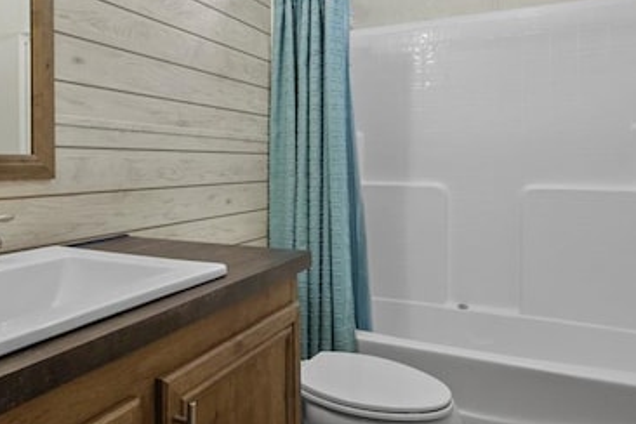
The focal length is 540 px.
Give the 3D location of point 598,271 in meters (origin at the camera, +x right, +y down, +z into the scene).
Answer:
(1.19, 0.25, 2.55)

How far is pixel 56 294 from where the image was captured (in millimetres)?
1078

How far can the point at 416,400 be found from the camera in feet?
5.15

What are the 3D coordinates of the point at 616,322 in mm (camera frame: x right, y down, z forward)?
(1240, 460, 2531)

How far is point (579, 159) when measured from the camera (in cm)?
258

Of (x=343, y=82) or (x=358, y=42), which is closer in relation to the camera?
(x=343, y=82)

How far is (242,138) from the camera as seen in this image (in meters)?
2.09

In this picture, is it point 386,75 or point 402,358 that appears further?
point 386,75

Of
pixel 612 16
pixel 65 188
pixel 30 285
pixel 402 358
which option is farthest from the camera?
pixel 612 16

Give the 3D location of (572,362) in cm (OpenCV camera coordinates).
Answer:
(107, 64, 255)

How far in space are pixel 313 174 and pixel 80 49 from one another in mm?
1075

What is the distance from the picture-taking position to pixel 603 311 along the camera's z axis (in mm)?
2552

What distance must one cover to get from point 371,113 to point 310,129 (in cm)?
81

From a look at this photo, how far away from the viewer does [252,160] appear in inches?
85.6

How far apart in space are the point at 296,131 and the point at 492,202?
107 cm

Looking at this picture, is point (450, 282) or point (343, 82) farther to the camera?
point (450, 282)

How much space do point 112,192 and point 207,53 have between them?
26.7 inches

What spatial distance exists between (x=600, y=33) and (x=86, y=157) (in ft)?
7.42

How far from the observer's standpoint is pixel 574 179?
2593 millimetres

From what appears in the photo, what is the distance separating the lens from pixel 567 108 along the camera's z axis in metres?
2.59

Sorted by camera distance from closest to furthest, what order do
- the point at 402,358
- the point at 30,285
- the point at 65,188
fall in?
1. the point at 30,285
2. the point at 65,188
3. the point at 402,358

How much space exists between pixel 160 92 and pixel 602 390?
1639 mm

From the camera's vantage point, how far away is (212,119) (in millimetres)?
1891
